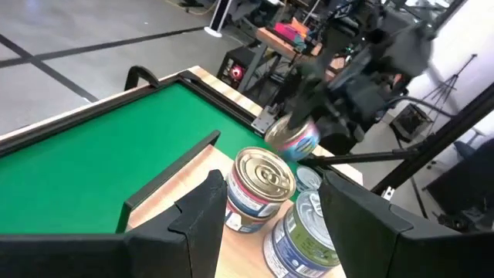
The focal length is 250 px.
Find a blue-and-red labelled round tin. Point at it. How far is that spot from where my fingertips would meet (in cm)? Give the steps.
Where the fingertips would meet: pixel (272, 185), depth ≈ 11.0 cm
Blue-and-red labelled round tin: pixel (296, 142), depth ≈ 42.3 cm
Forward = object depth - fingertip depth = 42.3 - 11.0 = 31.3 cm
Right of the fingertips ≈ 6.8 cm
Down from the fingertips ≈ -1.8 cm
Total distance = sqrt(forward^2 + right^2 + down^2) = sqrt(31.3^2 + 6.8^2 + (-1.8)^2) = 32.1 cm
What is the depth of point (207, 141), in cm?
39.9
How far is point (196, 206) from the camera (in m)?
0.072
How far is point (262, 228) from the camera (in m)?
0.359
